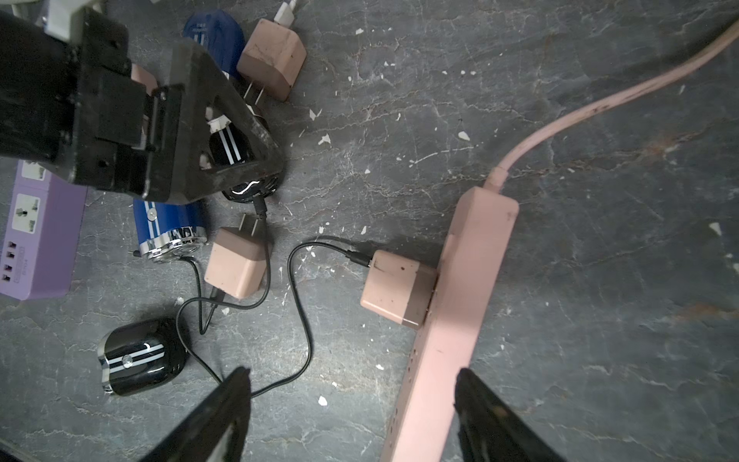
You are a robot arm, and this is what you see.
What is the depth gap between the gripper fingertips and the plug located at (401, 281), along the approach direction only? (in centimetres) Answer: The fingertips would come level with the plug located at (401, 281) after a forward move of 8.2 centimetres.
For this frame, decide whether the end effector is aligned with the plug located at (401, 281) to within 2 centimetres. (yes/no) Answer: no
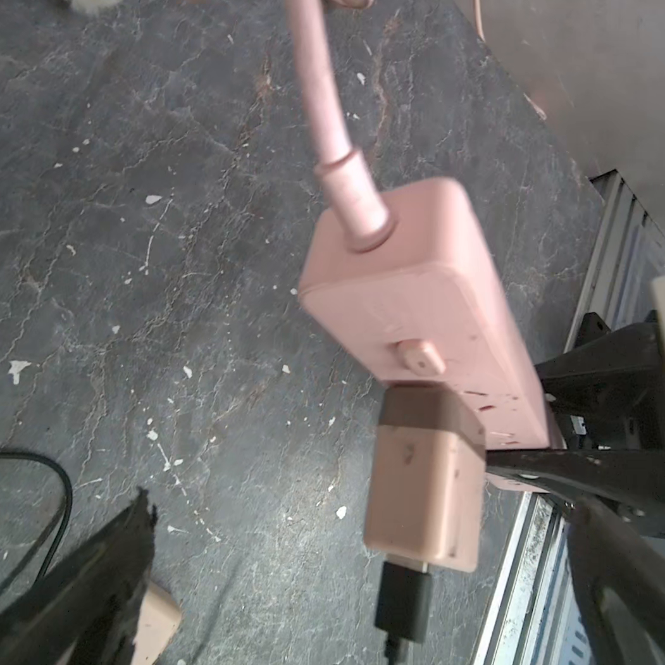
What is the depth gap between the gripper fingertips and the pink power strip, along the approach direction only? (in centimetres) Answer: The fingertips would come level with the pink power strip after a forward move of 2.5 centimetres.
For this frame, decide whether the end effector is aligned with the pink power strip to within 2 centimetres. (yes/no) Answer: no
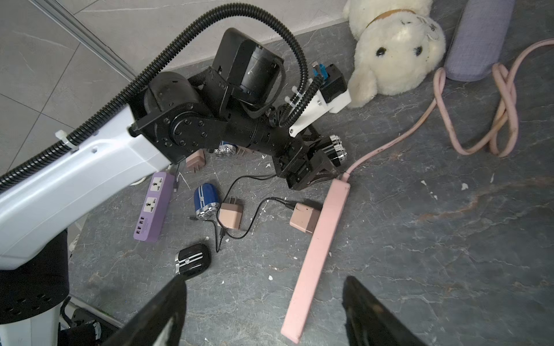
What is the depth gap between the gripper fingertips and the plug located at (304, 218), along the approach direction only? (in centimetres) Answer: The fingertips would come level with the plug located at (304, 218) after a forward move of 19.8 centimetres.
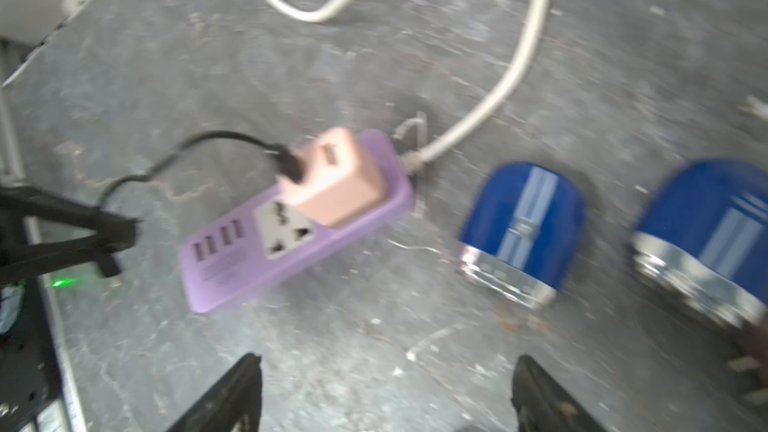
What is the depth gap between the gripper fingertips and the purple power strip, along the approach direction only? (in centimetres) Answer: The fingertips would come level with the purple power strip after a forward move of 9.4 centimetres.
